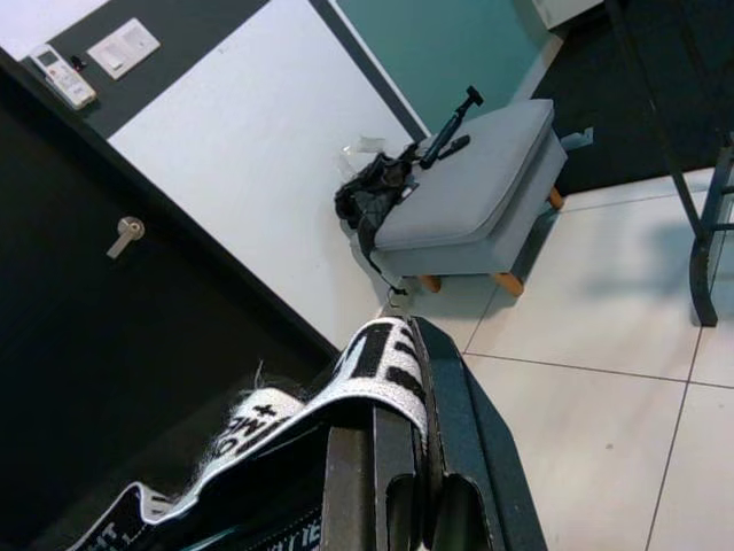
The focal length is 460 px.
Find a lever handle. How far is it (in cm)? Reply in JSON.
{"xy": [125, 233], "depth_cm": 116.7}
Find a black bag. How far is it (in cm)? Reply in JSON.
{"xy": [374, 189], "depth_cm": 129.2}
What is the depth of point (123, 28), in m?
1.046
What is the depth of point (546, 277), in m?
1.210
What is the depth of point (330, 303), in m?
1.352
